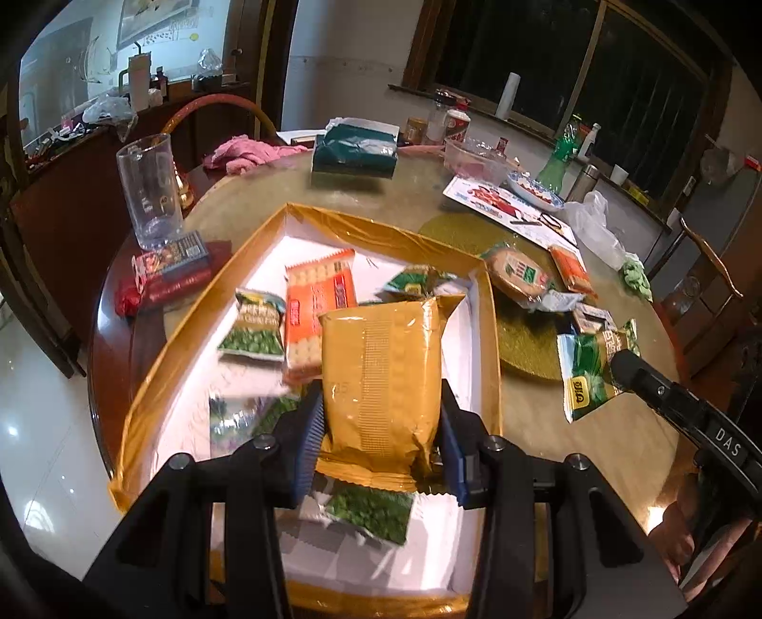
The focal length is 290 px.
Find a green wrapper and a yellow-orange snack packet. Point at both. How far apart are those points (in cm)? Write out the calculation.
Green wrapper: pixel (586, 355), depth: about 14.0 cm
Yellow-orange snack packet: pixel (382, 353), depth: about 10.4 cm
Gap across the image: about 12.1 cm
Depth gap = 14.0 - 10.4 = 3.6 cm
Distance = sqrt(gap across the image^2 + depth gap^2) = sqrt(12.1^2 + 3.6^2) = 12.6 cm
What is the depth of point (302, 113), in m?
1.534
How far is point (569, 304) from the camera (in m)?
0.298
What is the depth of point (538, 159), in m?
1.289
